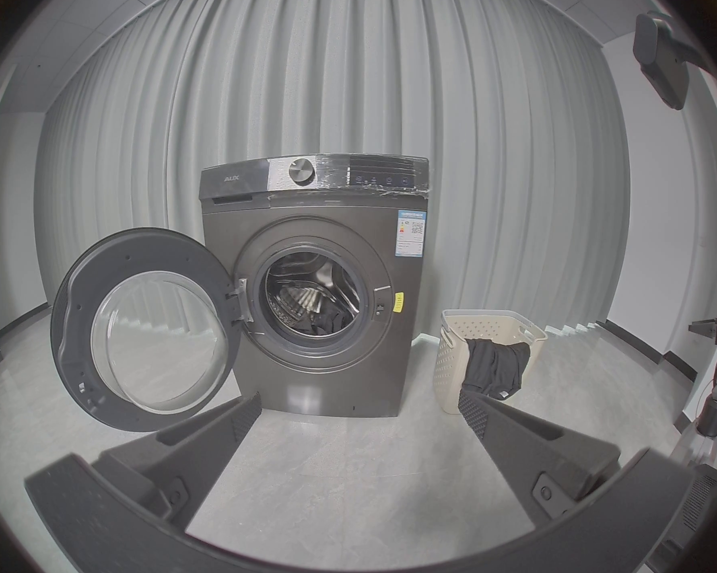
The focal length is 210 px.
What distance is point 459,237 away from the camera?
40.35 inches

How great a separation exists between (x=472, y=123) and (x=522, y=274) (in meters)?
0.933

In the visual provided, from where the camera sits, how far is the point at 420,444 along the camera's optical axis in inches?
23.26

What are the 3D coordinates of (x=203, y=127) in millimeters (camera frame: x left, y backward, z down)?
(822, -780, -855)

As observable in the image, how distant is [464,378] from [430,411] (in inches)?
9.87

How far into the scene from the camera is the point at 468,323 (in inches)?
32.68

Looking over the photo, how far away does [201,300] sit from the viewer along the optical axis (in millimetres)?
380

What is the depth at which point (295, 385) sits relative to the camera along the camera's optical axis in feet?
2.093

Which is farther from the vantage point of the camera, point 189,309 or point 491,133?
point 189,309

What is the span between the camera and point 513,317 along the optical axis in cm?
79.3

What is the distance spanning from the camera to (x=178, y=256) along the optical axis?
0.351 m

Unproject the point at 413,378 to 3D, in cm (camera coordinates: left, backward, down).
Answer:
(-26.2, -91.9, 43.2)

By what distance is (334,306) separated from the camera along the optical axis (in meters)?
0.876

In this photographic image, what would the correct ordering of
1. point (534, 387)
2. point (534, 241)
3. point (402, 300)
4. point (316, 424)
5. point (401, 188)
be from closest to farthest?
point (401, 188) → point (402, 300) → point (316, 424) → point (534, 387) → point (534, 241)

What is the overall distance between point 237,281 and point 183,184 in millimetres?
905

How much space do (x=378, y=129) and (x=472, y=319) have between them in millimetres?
969

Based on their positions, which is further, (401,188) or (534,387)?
(534,387)

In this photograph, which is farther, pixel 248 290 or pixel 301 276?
pixel 301 276

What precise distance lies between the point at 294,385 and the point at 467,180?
1195 mm

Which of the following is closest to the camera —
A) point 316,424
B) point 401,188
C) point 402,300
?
point 401,188

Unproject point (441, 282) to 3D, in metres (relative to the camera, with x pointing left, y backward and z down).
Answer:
(-0.473, -1.137, -0.026)

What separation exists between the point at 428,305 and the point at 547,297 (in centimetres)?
91.4

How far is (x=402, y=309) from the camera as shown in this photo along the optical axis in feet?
1.797
